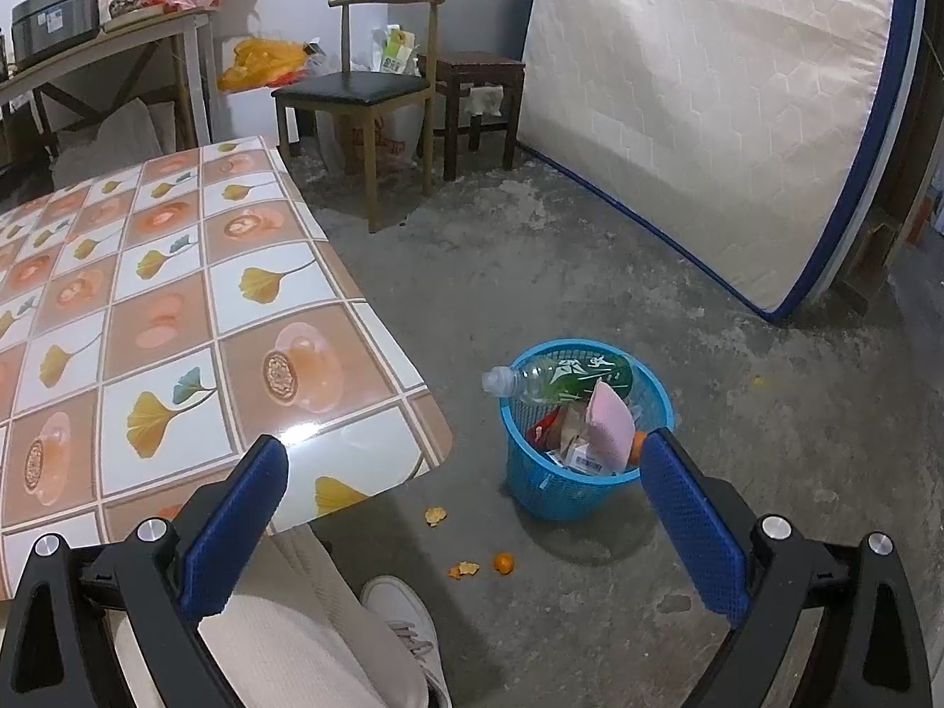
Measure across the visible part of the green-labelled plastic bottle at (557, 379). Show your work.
Physical span ≈ 6.8 cm
Endpoints: (555, 354), (560, 402)
Span in the image = √((560 − 555)² + (402 − 354)²) = 48 px
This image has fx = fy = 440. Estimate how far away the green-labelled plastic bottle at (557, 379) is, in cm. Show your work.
Depth = focal length × physical span / span in the image = 440 × 6.8 / 48 = 62.3 cm
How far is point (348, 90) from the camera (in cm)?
109.9
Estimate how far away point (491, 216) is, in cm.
140.0
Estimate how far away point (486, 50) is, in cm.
177.3
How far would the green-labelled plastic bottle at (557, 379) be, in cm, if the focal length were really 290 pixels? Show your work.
Depth = focal length × physical span / span in the image = 290 × 6.8 / 48 = 41.1 cm
